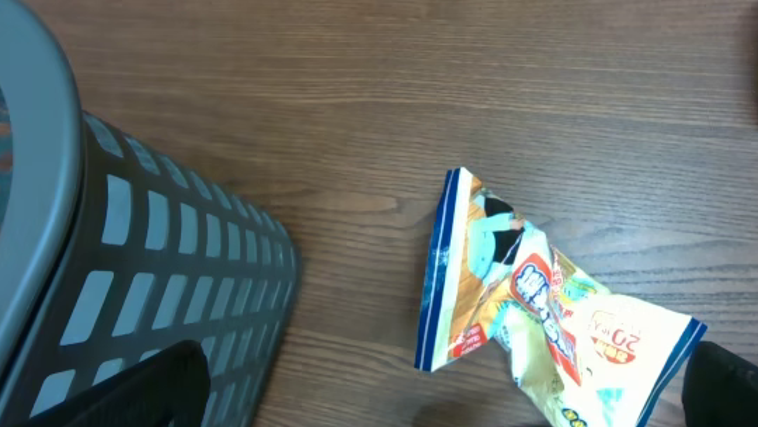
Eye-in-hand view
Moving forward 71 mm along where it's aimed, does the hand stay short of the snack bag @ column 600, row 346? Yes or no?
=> yes
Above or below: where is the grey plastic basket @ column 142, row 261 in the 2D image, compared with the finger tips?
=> above
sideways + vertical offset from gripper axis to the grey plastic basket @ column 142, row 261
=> 120 mm left / 29 mm down
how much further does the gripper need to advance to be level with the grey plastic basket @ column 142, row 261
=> ~84 mm
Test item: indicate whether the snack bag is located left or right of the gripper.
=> right
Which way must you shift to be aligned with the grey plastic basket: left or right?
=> left
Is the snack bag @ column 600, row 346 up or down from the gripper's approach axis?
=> down
